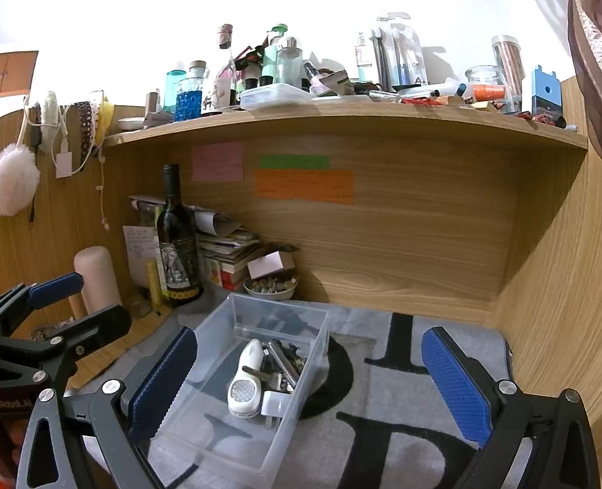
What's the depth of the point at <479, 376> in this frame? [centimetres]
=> Around 6.6 centimetres.
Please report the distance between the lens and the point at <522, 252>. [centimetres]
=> About 33.8 centimetres.
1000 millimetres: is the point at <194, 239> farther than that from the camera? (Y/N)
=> N
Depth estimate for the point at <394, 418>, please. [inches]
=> Maybe 10.4 inches.
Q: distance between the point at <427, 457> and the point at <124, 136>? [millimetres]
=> approx 648 millimetres
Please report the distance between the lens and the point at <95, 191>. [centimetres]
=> Somewhere near 42.4 centimetres.
